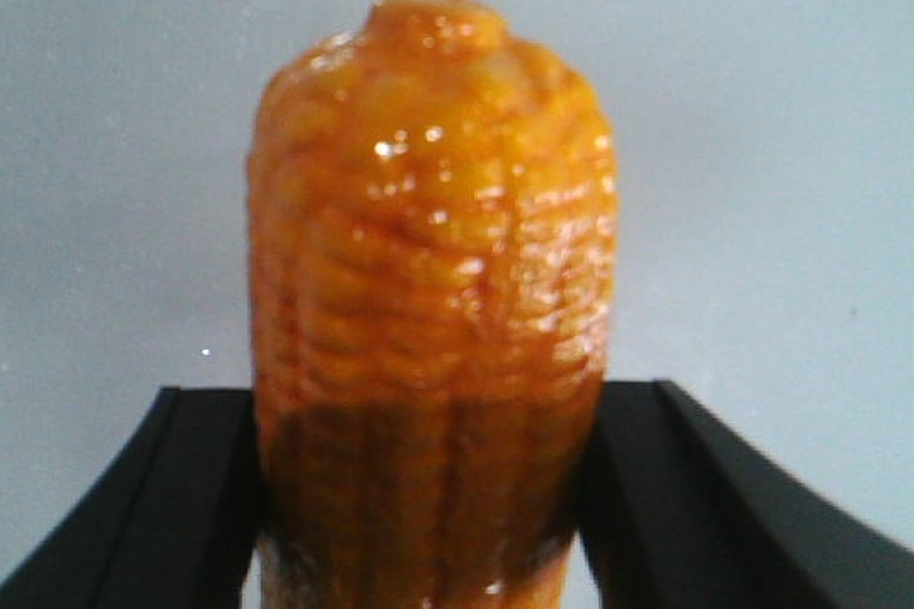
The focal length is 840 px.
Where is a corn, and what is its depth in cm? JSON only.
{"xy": [433, 205], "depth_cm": 8.2}
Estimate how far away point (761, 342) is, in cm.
15.7
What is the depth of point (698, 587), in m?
0.079
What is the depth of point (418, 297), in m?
0.084
